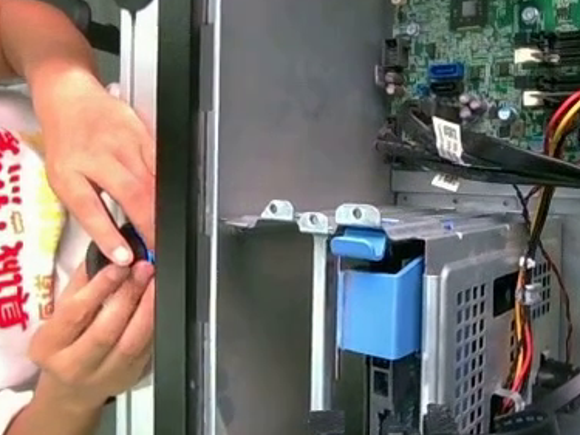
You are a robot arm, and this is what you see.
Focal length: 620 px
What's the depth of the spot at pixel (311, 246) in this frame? around 31 centimeters
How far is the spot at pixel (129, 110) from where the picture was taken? around 51 centimeters
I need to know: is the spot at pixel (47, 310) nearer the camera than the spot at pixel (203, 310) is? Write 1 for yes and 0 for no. 0
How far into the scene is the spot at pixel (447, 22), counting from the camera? around 32 centimeters
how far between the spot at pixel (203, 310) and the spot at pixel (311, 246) around 9 centimeters
